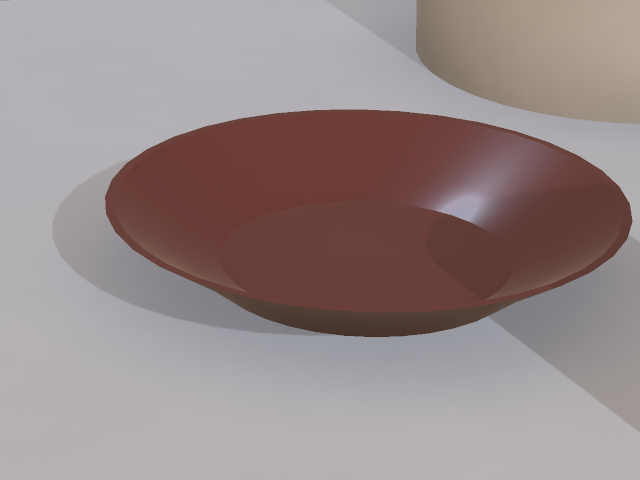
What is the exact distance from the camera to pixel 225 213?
739mm

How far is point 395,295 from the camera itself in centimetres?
69.1

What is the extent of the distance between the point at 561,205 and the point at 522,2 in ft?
0.44

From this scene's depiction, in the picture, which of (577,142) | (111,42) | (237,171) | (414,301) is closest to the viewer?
(414,301)

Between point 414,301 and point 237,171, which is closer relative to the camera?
point 414,301

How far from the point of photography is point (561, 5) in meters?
0.83

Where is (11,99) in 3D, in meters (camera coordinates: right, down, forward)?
(-0.117, -0.054, 0.855)

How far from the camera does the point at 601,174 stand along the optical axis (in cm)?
73.4

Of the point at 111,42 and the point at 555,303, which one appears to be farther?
the point at 111,42

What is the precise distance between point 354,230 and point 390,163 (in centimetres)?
4.3

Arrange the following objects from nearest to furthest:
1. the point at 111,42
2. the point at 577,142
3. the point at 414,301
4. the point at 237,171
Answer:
the point at 414,301
the point at 237,171
the point at 577,142
the point at 111,42

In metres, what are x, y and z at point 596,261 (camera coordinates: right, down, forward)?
(0.082, 0.006, 0.669)

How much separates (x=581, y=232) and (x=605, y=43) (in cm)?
14.6

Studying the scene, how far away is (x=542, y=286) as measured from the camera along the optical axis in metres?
0.65

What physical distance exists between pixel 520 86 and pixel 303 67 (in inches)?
3.68

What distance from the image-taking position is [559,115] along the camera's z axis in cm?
85.2

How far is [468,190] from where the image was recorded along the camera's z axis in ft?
2.48

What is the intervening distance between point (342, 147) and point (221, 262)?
8.4 centimetres

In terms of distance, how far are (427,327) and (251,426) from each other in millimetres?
74

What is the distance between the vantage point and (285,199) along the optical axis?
2.478 feet

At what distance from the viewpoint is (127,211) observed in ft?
2.30

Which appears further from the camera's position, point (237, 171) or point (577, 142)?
point (577, 142)

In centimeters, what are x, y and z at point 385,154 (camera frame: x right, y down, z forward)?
(2.3, -2.9, 77.2)
